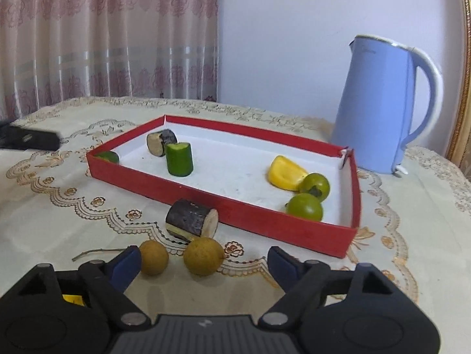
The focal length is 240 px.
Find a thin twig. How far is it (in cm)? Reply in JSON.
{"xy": [99, 250], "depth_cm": 19.5}
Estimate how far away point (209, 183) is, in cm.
28.6
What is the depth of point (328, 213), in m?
0.238
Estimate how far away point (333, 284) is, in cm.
7.6
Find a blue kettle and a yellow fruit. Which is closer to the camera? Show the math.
Blue kettle: pixel (374, 115), depth ~ 30.8 cm
Yellow fruit: pixel (155, 256), depth ~ 17.0 cm
Compare the depths: 17.0 < 30.8
Answer: yellow fruit
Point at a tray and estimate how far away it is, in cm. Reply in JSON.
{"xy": [234, 156], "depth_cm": 34.6}
